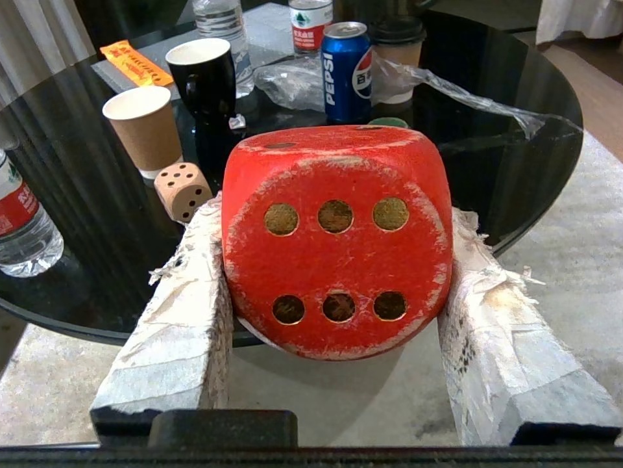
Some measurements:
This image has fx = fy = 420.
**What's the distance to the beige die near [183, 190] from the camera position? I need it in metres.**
0.438m

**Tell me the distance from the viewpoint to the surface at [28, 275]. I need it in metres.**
0.422m

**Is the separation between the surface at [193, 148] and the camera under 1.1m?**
yes

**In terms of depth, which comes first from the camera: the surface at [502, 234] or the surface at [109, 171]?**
the surface at [502, 234]

